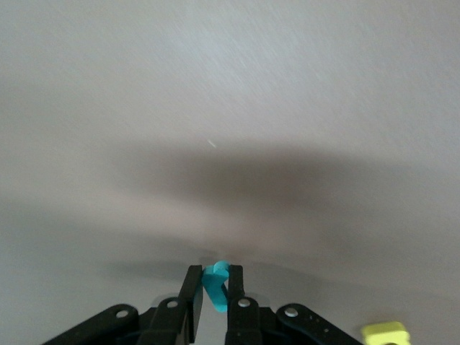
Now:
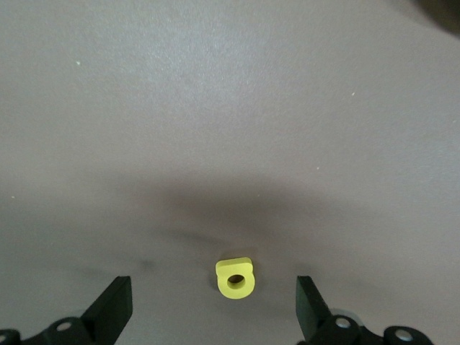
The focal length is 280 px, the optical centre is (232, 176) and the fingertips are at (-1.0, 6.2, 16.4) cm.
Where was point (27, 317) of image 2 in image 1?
out of view
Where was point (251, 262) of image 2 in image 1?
[403, 329]
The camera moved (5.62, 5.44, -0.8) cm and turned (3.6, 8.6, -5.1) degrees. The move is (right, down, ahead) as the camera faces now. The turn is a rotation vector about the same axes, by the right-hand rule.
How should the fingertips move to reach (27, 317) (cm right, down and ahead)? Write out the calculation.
Match in image 1: out of view, so can't triangulate
Estimated depth: about 18.4 cm
Right of the camera: about -13.6 cm
Down from the camera: about 9.4 cm
From the fingertips = (right, down, depth) - fingertips = (-13.6, 9.4, 18.4) - (-1.0, 6.2, 16.4) = (-12.6, 3.2, 2.0) cm
Would closing now pinch that exact spot? no
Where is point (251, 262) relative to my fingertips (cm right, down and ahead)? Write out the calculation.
Match in image 1: (403, 329)
Lens distortion: small
Without the rotation = (403, 329) rotated by (-3.6, -8.6, 5.1) degrees = (341, 353)
Parallax in y = 353 - 262 = 91 px
Pixels from centre = 353 - 176 = 177 px
Depth = (focal length * move down - pixels from centre * move ahead) / parallax = (280 * 5.44 - 177 * (-0.8)) / 91 = (1523.2 - (-141.6)) / 91 = 1664.8 / 91 = 18.3 cm
Right of the camera = (x - centre x) * depth / focal length = (251 - 232) * 18.3 / 280 = 1.2 cm
Down from the camera = (y - centre y) * depth / focal length = (262 - 176) * 18.3 / 280 = 5.6 cm
From the fingertips = (right, down, depth) - fingertips = (1.2, 5.6, 18.3) - (-1.0, 6.2, 16.4) = (2.2, -0.6, 1.9) cm
Would closing now pinch that exact spot? no
